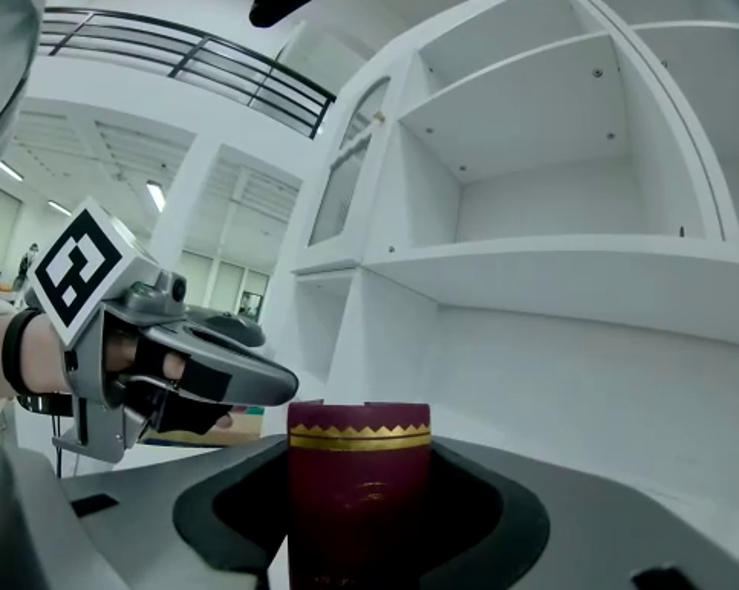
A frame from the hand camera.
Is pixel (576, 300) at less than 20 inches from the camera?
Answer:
Yep
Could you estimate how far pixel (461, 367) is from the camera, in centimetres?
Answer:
~43.1 centimetres
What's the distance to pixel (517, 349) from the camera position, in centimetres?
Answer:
~36.0 centimetres
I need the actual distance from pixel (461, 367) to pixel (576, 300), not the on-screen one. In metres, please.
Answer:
~0.250 metres
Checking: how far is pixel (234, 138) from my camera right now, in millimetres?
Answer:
~1633 millimetres
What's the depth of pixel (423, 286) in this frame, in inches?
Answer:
~15.8 inches
